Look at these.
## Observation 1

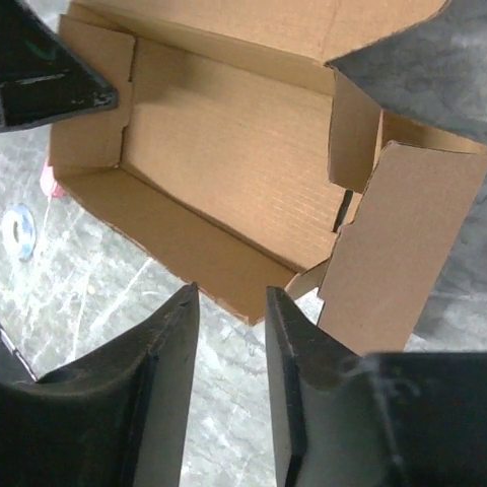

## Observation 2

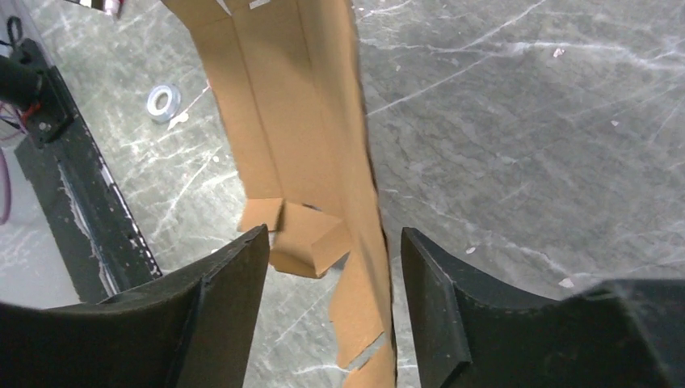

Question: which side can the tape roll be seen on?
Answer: left

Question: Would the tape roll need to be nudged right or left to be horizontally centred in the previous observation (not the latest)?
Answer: right

